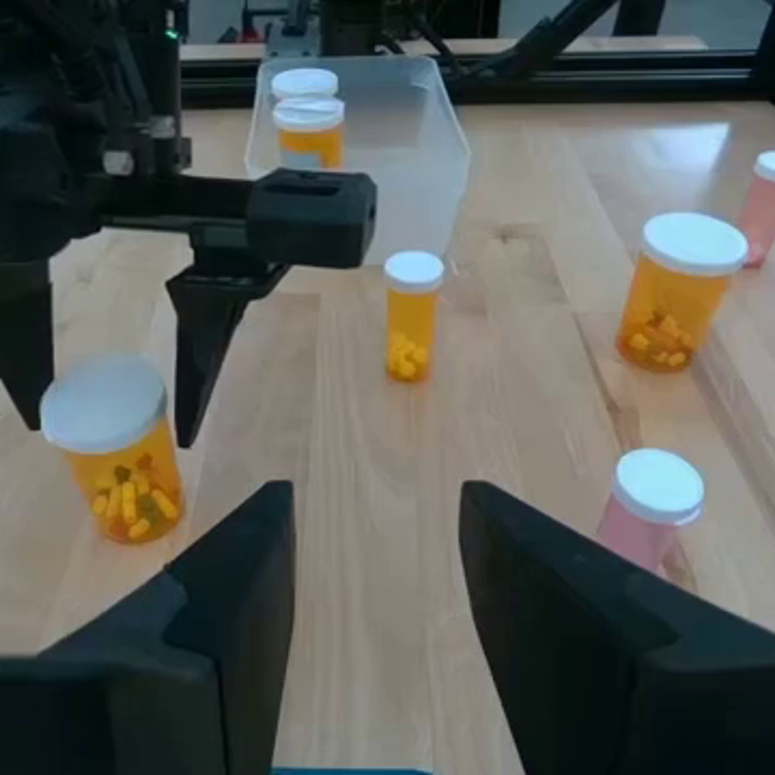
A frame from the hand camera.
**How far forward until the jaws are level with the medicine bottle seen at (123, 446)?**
about 4.9 in

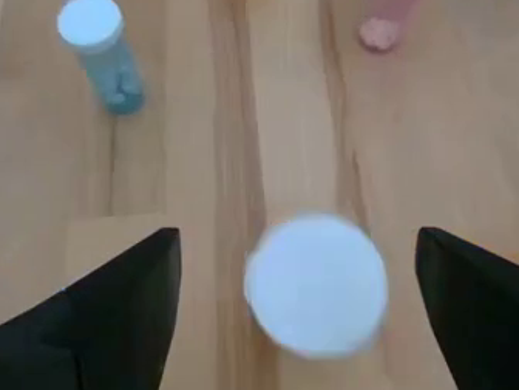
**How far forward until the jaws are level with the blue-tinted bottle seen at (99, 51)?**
about 4.5 in

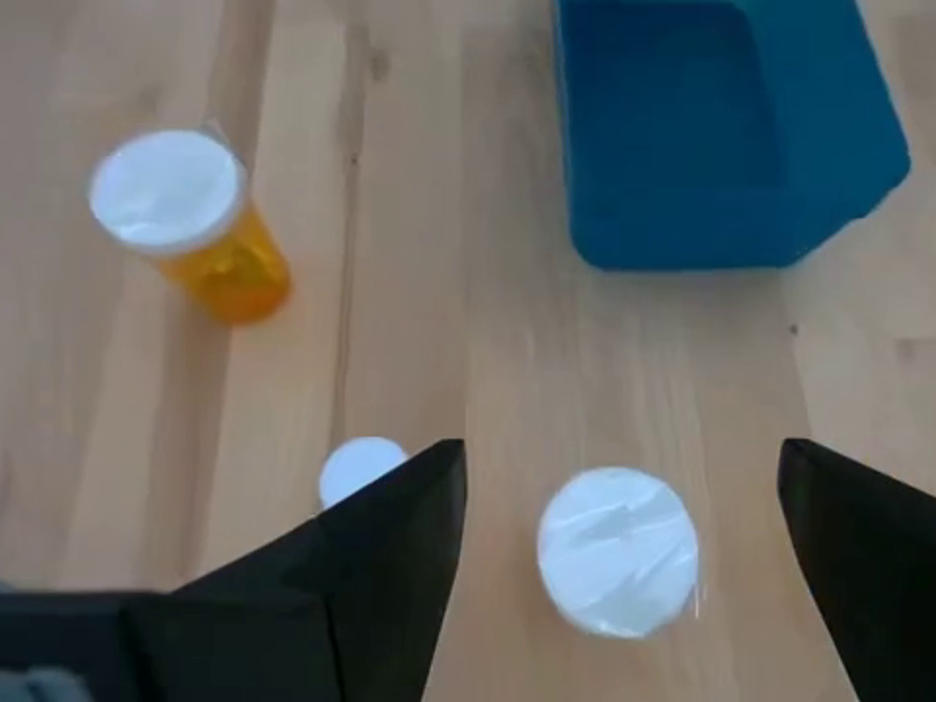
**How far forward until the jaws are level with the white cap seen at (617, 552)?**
about 1.8 in

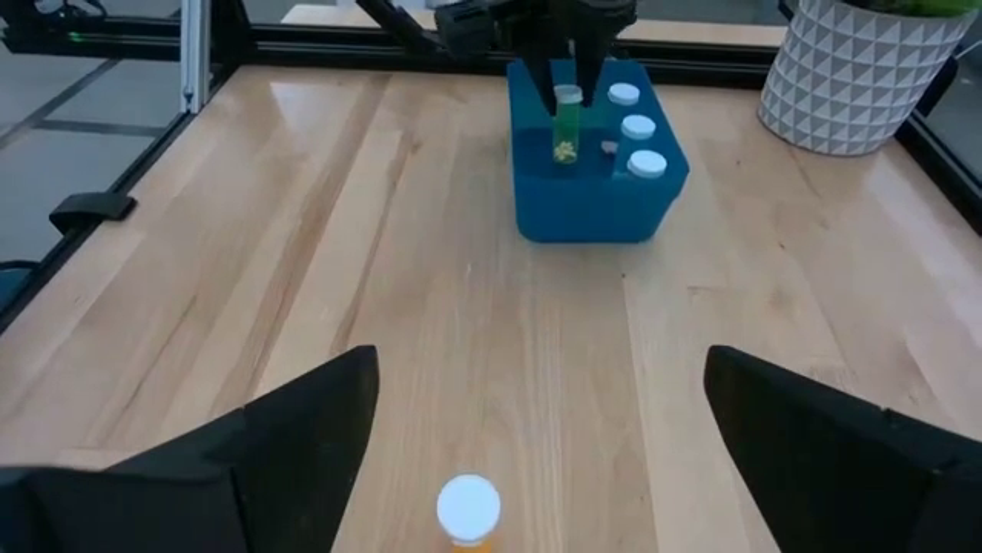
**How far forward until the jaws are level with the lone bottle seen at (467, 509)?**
about 2.3 in

